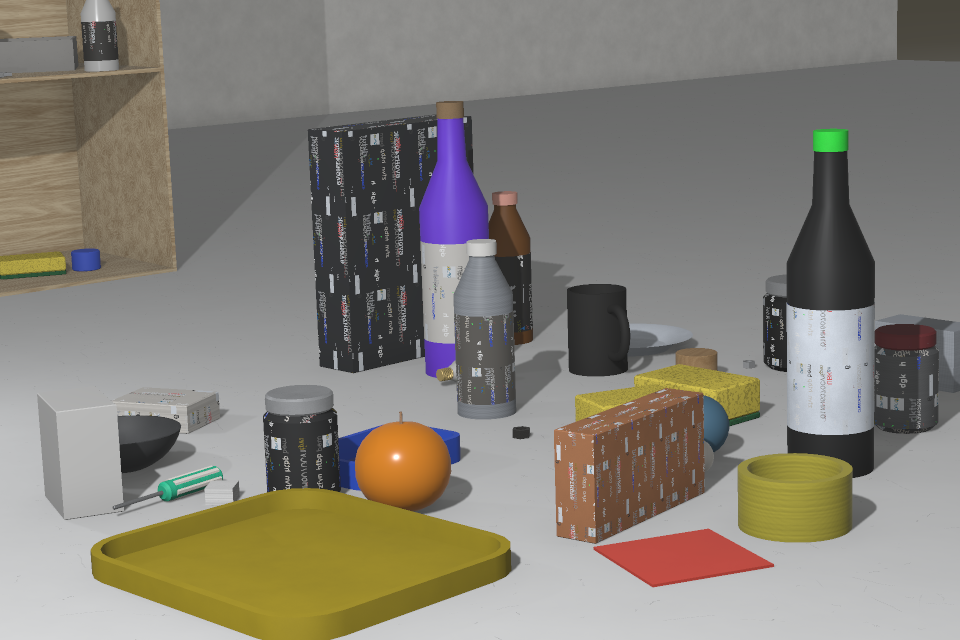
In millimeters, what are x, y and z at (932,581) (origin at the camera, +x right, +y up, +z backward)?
(331, -191, -1418)

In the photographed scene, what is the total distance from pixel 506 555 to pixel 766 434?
470mm

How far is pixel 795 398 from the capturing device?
66.83 inches

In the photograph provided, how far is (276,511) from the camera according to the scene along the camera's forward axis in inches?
64.58

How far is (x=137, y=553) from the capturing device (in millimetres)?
1538

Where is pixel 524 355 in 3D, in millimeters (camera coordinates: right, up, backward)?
(52, -41, -2242)

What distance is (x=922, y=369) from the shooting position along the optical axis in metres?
1.819

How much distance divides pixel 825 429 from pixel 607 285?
52.1cm

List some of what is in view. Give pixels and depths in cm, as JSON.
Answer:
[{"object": "mug", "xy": [597, 330], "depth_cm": 211.1}, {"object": "bottle", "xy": [447, 233], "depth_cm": 210.1}]

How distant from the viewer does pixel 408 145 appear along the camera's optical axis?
219.6 centimetres

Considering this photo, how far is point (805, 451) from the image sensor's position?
5.567 feet

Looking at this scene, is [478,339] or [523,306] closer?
[478,339]

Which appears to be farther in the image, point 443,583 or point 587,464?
point 587,464

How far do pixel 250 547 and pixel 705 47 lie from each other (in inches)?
204.11

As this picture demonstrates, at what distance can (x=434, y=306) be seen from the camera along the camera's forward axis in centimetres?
212.5

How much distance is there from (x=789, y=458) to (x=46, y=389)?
0.924 meters

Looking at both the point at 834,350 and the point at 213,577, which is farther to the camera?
the point at 834,350

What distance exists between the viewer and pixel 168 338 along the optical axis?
2.412 m
